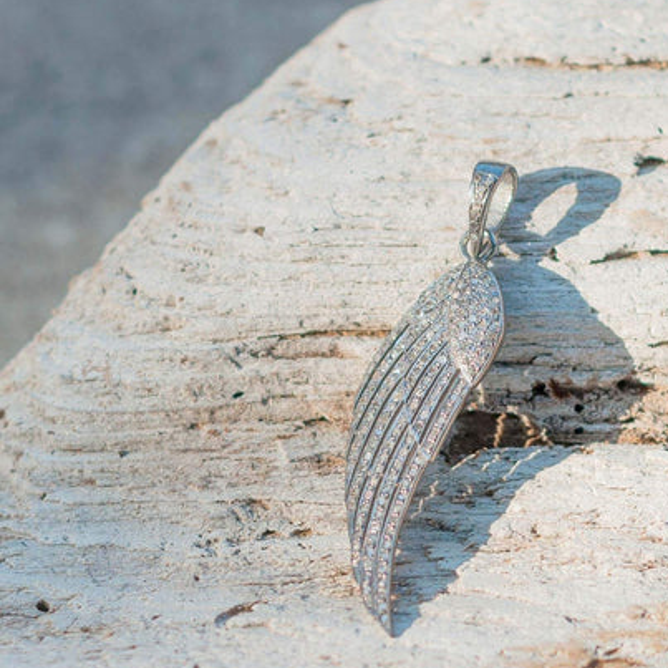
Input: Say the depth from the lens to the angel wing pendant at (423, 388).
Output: 4.9 inches from the camera.
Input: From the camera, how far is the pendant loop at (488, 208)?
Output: Roughly 5.1 inches.
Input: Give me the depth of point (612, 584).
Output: Close to 4.6 inches.
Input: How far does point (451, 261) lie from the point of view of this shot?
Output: Around 5.2 inches.
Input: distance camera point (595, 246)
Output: 5.2 inches.
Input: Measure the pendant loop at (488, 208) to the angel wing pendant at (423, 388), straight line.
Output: Around 0.7 inches, point to point.
